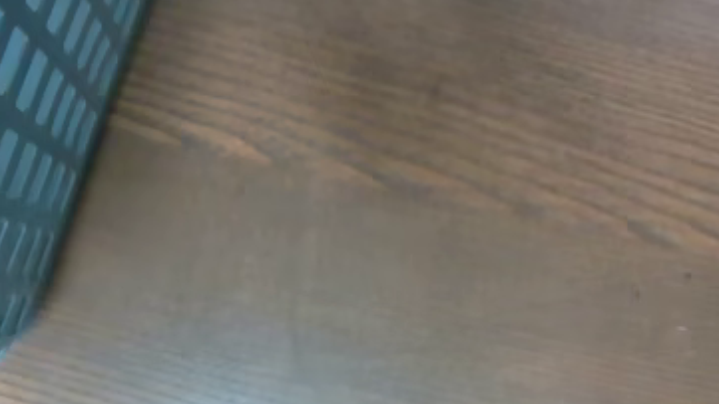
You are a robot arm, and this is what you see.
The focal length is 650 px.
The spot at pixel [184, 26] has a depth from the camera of 44.3 cm.
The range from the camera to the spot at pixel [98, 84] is 36.8 cm.
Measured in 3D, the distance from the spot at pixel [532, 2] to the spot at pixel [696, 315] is 24.2 cm.
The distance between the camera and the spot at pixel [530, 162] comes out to 43.8 cm.
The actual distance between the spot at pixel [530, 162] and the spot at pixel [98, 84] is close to 27.2 cm.
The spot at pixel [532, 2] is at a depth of 45.9 cm.
